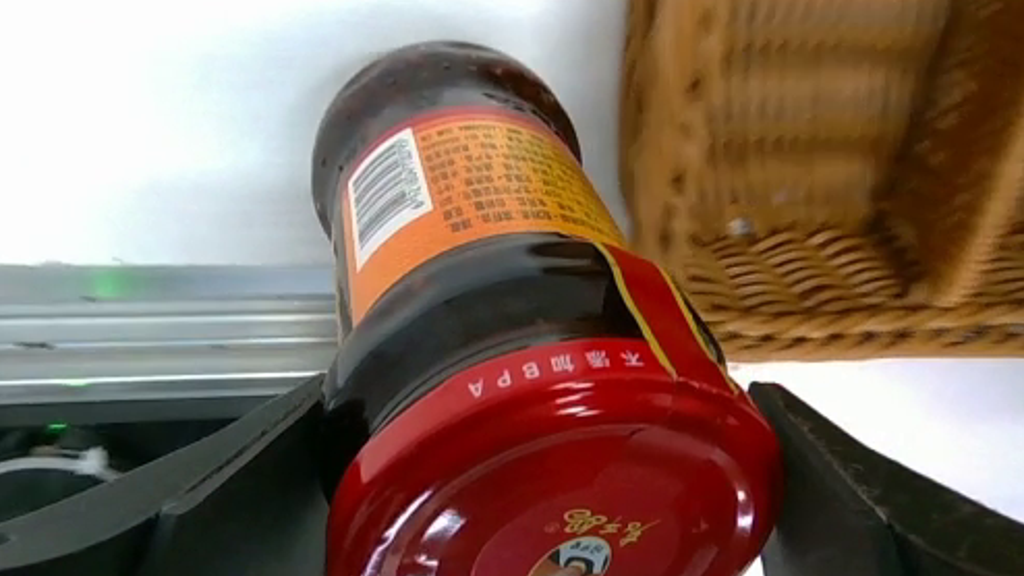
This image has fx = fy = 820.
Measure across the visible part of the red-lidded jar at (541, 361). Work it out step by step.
True size ≈ 5.7 cm
Edge pixels: (332, 369), (720, 355)
Size in pixels = sqrt((720 - 332)^2 + (369 - 355)^2) = 388 px
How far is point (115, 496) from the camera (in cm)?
9.1
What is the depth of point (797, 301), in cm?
24.5
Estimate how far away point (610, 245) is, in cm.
12.9
